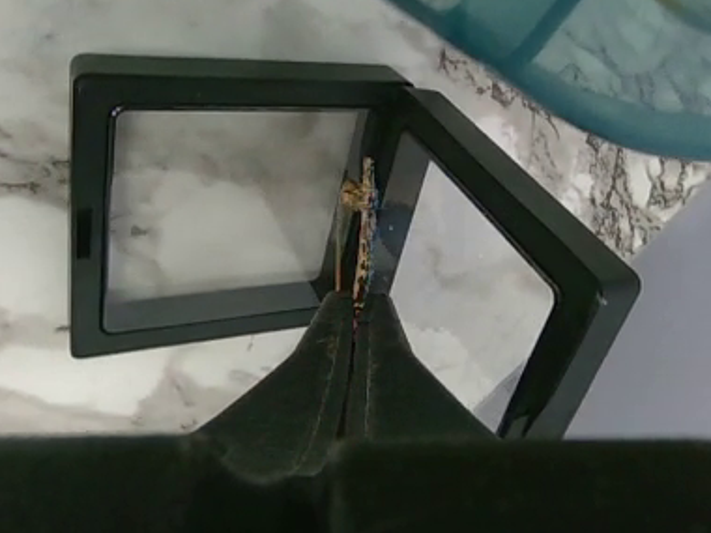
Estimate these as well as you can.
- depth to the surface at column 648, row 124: 8.1 centimeters.
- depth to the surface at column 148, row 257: 17.0 centimeters.
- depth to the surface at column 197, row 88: 14.1 centimeters.
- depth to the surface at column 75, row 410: 19.4 centimeters.
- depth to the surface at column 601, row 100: 7.6 centimeters.
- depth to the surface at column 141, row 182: 15.7 centimeters.
